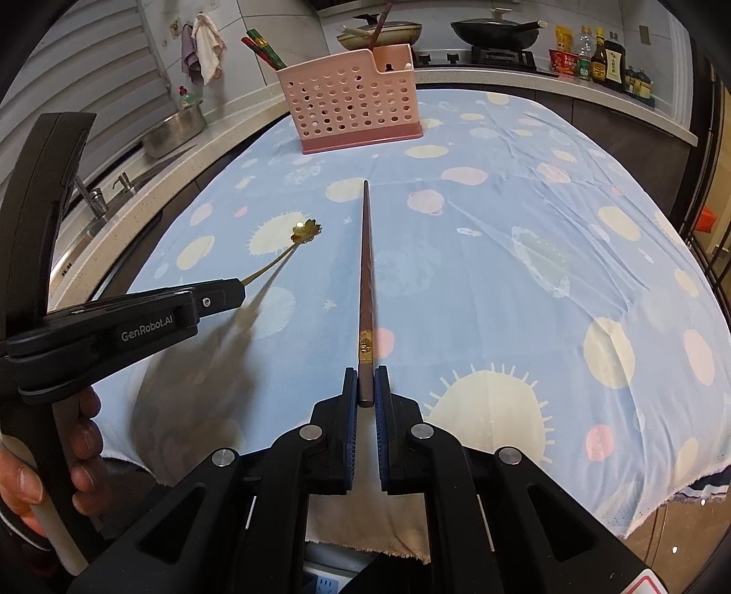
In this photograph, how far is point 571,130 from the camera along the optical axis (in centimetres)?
33.2

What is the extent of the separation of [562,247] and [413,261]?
0.119 meters

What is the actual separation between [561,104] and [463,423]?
0.874m

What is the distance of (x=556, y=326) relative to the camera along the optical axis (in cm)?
14.1

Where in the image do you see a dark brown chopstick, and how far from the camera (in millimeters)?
(366, 256), 193 millimeters

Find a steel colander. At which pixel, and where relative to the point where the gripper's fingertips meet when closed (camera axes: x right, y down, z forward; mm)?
[176,127], offset (-611, -609, 481)

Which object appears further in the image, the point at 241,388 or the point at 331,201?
the point at 331,201

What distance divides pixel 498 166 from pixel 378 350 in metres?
0.251

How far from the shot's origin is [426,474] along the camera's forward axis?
0.062 metres

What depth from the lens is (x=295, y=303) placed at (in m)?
0.193

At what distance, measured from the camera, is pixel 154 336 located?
0.089 m

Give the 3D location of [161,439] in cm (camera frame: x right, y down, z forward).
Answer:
(-14.2, 9.2, 14.2)

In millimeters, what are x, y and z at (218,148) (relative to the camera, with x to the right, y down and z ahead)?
(-308, -329, 460)

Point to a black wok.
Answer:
(495, 29)

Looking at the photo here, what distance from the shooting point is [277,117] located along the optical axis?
0.599 m

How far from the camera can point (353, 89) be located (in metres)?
0.296

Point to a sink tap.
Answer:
[94,197]

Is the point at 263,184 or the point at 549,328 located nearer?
the point at 549,328

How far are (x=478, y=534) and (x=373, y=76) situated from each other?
0.420 m

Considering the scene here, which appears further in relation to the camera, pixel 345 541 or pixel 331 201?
pixel 331 201

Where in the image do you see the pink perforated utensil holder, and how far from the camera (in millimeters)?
(357, 103), 313 millimeters

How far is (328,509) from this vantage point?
109 millimetres
